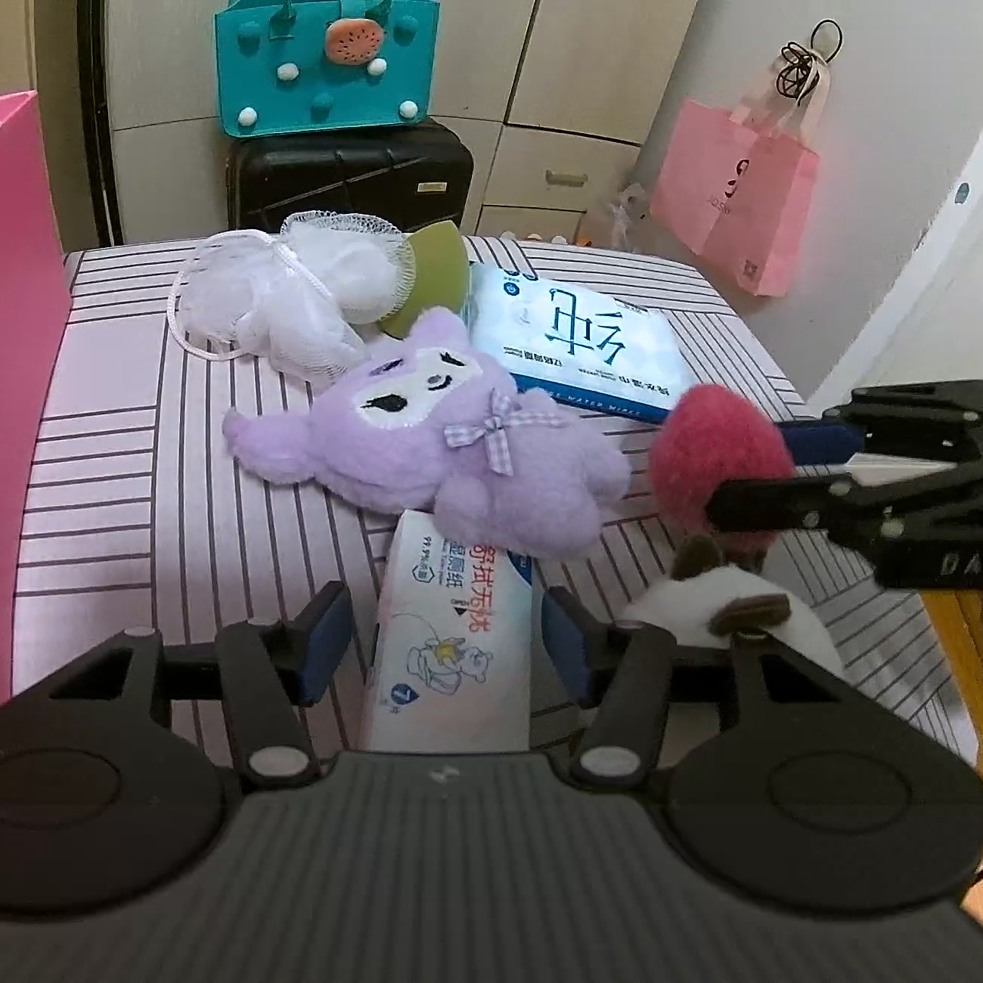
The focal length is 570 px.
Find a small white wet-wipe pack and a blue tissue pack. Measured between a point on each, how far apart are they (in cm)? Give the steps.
Small white wet-wipe pack: pixel (449, 687), depth ≈ 13.8 cm
Blue tissue pack: pixel (600, 353), depth ≈ 25.1 cm
Gap in the image plane ≈ 13.1 cm
Depth gap = 25.1 - 13.8 = 11.3 cm
Total distance = sqrt(gap in the image plane^2 + depth gap^2) = sqrt(13.1^2 + 11.3^2) = 17.3 cm
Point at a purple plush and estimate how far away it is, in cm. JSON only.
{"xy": [428, 424], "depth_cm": 16.9}
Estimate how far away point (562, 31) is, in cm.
77.7
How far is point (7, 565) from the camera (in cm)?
14.0
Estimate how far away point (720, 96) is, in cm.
80.7
